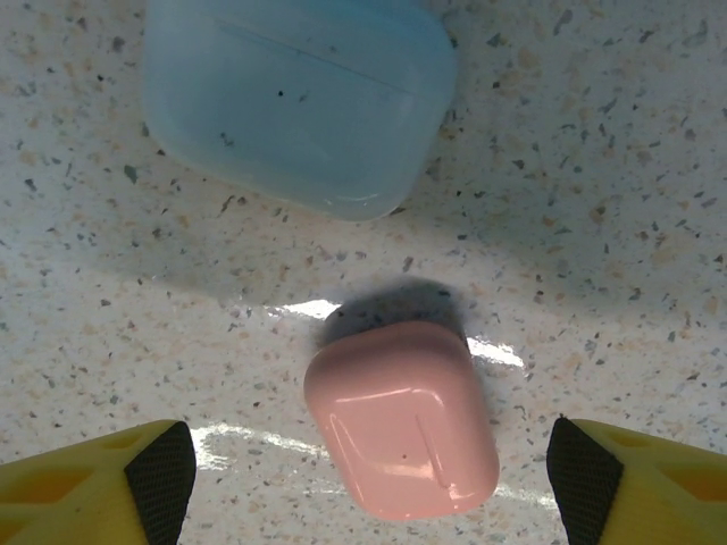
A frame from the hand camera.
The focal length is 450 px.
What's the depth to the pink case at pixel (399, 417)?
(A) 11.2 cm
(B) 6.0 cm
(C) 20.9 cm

A

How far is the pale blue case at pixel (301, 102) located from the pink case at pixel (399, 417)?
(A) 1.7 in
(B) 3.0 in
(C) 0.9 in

B

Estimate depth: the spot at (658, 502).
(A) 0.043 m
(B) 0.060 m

B

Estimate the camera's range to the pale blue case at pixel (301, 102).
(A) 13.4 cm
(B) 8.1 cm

B

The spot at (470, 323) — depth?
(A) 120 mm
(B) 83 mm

A

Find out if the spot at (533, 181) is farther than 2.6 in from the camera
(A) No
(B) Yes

B

